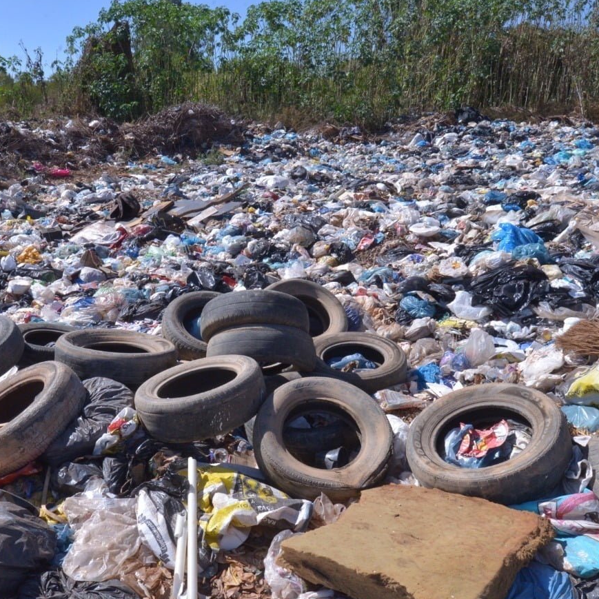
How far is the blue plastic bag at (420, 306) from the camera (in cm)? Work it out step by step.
Edge pixels: (399, 301), (435, 316)
Real span ≈ 34.0 cm
Span in the image = sqrt((435 - 399)^2 + (316 - 301)^2) = 39 px
Focal length ≈ 610 px
Distance from the camera = focal length * real span / span in the image = 610 * 34.0 / 39 = 531.8 cm
